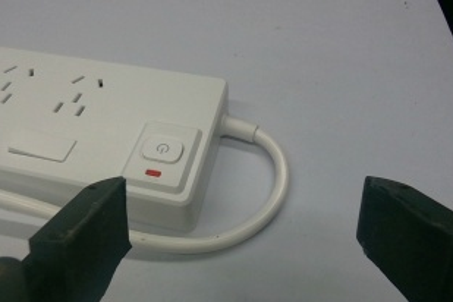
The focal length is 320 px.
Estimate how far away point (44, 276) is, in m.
0.065
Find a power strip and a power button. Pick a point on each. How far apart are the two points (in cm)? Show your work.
Power strip: at (34, 123), depth ≈ 16.0 cm
Power button: at (163, 148), depth ≈ 14.7 cm
Offset across the image ≈ 6.9 cm
Depth offset = 16.0 - 14.7 = 1.3 cm
Straight-line distance = sqrt(offset across the image^2 + depth offset^2) = sqrt(6.9^2 + 1.3^2) = 7.0 cm
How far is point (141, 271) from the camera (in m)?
0.141
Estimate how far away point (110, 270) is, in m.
0.083
